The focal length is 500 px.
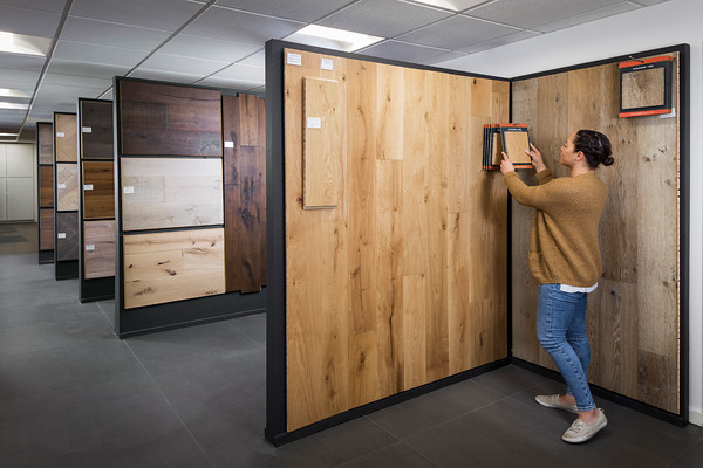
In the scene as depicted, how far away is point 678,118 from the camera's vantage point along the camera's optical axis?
2.58 metres

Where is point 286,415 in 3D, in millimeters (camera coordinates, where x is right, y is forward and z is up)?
(-334, 2541, -935)

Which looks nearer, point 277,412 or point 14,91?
point 277,412

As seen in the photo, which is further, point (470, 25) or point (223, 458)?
point (470, 25)

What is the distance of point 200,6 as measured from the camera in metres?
2.89

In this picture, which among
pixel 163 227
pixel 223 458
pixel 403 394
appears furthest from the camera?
pixel 163 227

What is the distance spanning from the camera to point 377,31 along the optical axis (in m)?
3.43

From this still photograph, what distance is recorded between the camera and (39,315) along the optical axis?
195 inches

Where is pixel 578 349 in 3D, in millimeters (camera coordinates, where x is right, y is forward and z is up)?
(1271, 2775, -647)

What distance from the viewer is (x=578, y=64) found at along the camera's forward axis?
3033 mm

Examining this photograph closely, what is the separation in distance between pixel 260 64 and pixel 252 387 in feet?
8.95

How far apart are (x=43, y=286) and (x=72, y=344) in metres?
2.76

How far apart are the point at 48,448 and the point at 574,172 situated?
10.0 feet

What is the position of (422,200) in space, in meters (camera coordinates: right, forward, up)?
(0.43, 2.99, 0.20)

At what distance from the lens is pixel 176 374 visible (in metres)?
3.45

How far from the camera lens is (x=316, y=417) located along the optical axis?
2.64m

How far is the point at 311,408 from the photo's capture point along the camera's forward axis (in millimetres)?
2615

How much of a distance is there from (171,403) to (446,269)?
1879 mm

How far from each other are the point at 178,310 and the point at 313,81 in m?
2.90

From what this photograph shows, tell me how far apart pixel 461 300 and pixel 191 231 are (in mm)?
2581

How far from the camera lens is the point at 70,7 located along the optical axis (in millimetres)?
2895

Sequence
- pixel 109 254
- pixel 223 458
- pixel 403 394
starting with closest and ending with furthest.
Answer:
pixel 223 458 → pixel 403 394 → pixel 109 254

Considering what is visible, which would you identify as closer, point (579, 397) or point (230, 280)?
point (579, 397)
